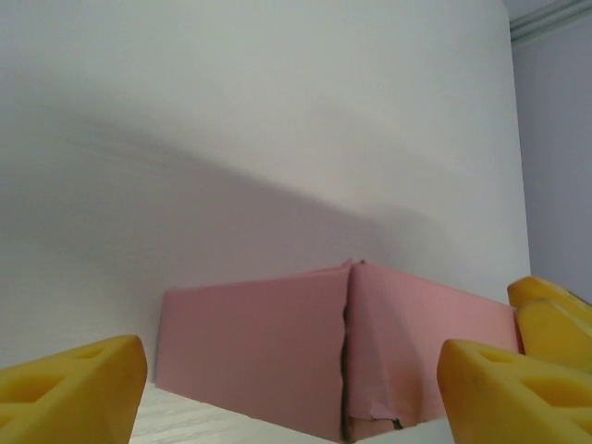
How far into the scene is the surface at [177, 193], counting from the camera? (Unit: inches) Roughly 6.6 in from the viewpoint.
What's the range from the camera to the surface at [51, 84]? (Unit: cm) I'd estimate 13.5 cm.
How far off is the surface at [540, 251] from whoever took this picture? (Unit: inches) It's 25.8 in away.
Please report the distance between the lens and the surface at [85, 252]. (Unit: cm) 13.8 cm, roughly.
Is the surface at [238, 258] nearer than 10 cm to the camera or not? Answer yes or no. no
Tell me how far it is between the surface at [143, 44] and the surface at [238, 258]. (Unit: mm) Best guess: 109 mm.
